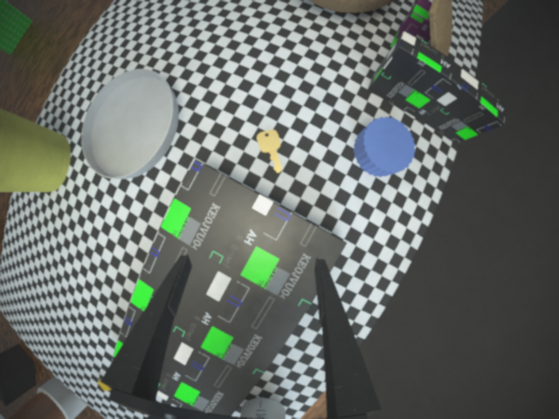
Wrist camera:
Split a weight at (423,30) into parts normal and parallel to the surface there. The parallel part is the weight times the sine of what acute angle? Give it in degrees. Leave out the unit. 90
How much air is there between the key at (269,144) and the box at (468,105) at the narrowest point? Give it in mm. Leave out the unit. 108
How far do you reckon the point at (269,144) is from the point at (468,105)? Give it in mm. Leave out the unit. 191
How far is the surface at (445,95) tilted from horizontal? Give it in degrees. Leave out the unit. 90
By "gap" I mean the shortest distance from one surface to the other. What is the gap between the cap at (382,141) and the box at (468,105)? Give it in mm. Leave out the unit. 33
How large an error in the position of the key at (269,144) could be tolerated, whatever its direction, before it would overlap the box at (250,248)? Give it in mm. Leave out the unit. 26
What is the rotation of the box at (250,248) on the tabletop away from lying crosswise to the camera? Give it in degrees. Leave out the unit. 61
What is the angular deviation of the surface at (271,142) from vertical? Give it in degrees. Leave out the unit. 90
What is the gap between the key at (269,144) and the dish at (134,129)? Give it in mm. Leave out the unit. 84
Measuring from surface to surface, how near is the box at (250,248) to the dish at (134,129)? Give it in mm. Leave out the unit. 43
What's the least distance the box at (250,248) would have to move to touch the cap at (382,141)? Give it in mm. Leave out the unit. 70
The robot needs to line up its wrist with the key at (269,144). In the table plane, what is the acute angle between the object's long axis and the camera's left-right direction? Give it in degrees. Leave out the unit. 73
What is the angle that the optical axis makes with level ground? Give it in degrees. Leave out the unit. 90
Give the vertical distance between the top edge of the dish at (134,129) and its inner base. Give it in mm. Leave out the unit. 15
